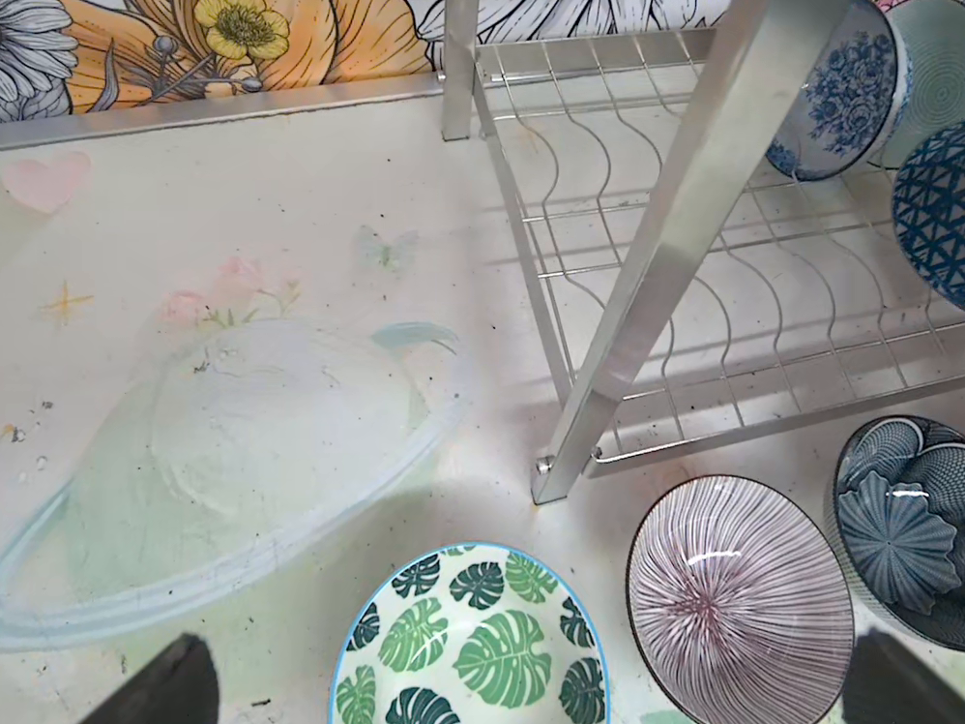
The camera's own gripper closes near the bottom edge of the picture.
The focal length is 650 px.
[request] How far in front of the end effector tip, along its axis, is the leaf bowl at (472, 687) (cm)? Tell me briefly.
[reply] About 15.0 cm along the axis.
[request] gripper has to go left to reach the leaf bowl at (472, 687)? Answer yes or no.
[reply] Yes.
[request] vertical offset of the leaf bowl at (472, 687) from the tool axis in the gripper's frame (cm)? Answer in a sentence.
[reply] You'd move 21.7 cm down.
